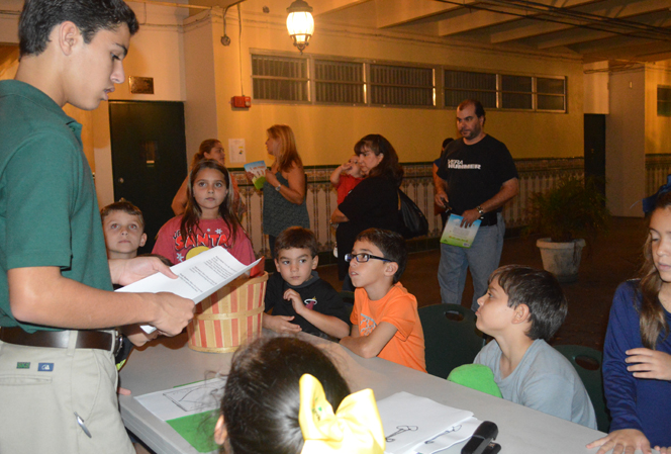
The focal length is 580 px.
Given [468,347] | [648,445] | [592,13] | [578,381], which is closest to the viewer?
[648,445]

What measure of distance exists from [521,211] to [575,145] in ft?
6.97

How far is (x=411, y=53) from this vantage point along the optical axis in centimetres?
852

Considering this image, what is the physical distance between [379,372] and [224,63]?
564 centimetres

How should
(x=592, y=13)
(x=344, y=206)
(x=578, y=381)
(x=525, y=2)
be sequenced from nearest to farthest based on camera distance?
(x=578, y=381)
(x=344, y=206)
(x=525, y=2)
(x=592, y=13)

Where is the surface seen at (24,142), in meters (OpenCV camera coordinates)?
(-0.60, -0.16, 1.11)

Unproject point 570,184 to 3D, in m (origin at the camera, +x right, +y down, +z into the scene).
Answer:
(2.65, -0.48, 6.46)

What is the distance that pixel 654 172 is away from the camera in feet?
40.8

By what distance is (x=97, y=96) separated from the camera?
1305 mm

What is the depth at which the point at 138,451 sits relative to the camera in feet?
8.15

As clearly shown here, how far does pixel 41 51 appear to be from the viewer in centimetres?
124

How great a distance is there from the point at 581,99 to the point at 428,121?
13.8 feet

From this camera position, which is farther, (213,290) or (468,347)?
(468,347)

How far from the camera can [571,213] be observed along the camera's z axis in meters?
6.45

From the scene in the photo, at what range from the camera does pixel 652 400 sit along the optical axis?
1.78 metres

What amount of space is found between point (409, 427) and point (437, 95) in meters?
7.99

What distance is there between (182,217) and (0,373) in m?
1.78

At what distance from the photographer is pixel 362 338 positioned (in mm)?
2135

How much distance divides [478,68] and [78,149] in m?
8.93

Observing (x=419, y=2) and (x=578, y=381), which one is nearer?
(x=578, y=381)

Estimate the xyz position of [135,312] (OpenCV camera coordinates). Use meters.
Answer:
(-0.42, 0.18, 1.21)

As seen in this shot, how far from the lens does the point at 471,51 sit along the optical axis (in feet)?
30.3
